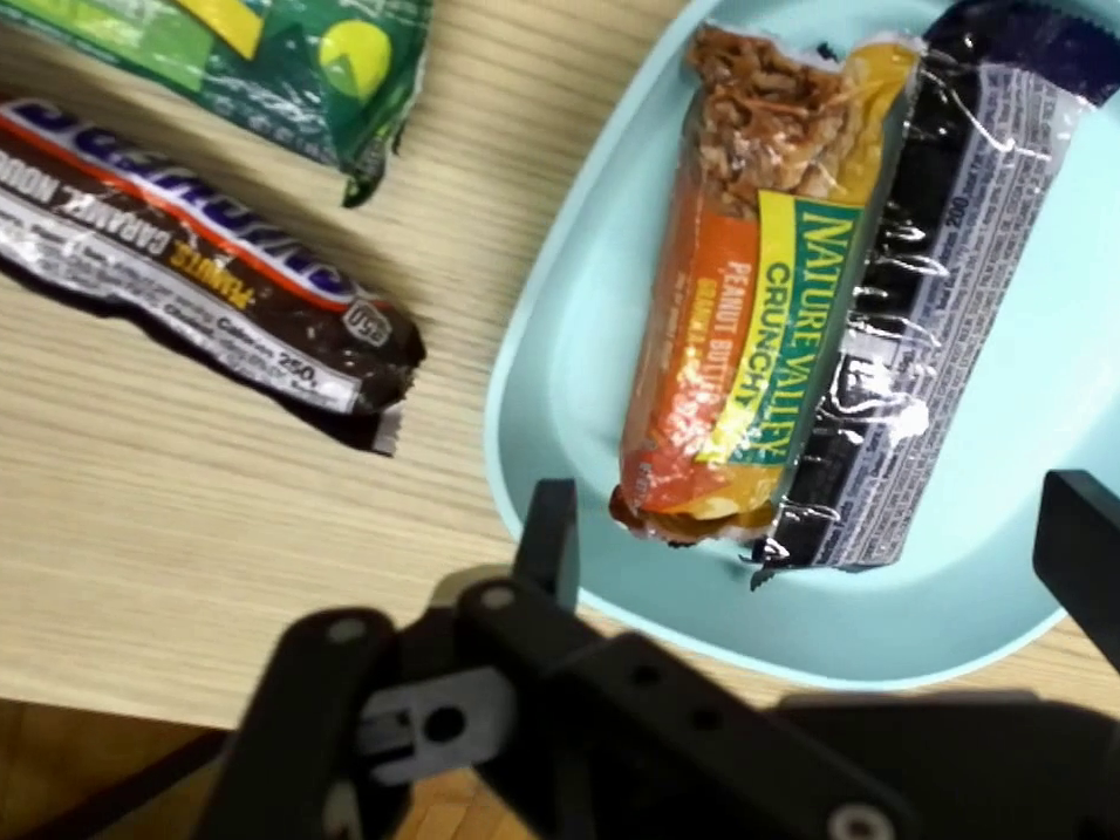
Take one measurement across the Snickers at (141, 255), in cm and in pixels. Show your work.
True span ≈ 3.2 cm
Endpoints: (117, 303), (186, 168)
Apparent span = √((186 − 117)² + (303 − 168)²) = 152 px
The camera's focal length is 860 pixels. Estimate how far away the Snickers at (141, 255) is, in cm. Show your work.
Distance = focal length × true span ÷ apparent span = 860 × 3.2 ÷ 152 = 18.1 cm
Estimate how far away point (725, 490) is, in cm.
21.3
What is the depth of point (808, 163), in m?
0.181
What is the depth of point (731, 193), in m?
0.181
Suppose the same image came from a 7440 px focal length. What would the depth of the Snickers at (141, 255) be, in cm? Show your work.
Distance = focal length × true span ÷ apparent span = 7440 × 3.2 ÷ 152 = 156.6 cm
